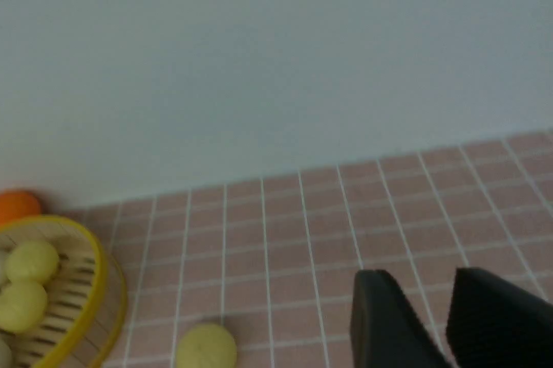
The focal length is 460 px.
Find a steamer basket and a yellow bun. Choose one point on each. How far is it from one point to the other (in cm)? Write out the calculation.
Steamer basket: at (69, 343), depth ≈ 42.1 cm
Yellow bun: at (21, 300), depth ≈ 48.3 cm
Offset in the image plane ≈ 7.5 cm
Depth offset = 48.3 - 42.1 = 6.2 cm
Total distance = √(offset in the image plane² + depth offset²) = √(7.5² + 6.2²) = 9.7 cm
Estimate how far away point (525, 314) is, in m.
0.09
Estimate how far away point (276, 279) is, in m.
0.49
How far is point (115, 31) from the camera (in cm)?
47.8
